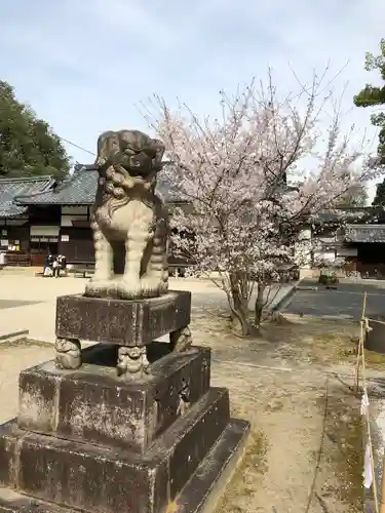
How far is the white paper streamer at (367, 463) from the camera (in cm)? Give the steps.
Opposite edges: (366, 443), (368, 488)
Actual size ≈ 24.3 cm
Size in pixels = √((368 − 366)² + (488 − 443)²) = 45 px
Focal length ≈ 400 px
Depth = focal length × actual size / size in pixels = 400 × 24.3 / 45 = 216.0 cm
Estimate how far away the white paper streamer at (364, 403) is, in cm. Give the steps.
Opposite edges: (366, 393), (363, 415)
Actual size ≈ 19.3 cm
Size in pixels = √((366 − 363)² + (415 − 393)²) = 22 px
Depth = focal length × actual size / size in pixels = 400 × 19.3 / 22 = 350.9 cm
